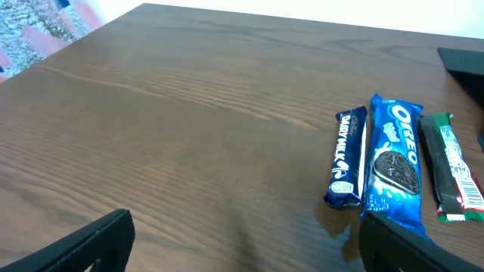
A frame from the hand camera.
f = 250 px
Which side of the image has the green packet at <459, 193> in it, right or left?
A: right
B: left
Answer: A: right
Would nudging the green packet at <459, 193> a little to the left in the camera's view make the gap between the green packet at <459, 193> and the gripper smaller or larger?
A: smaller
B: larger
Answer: A: smaller
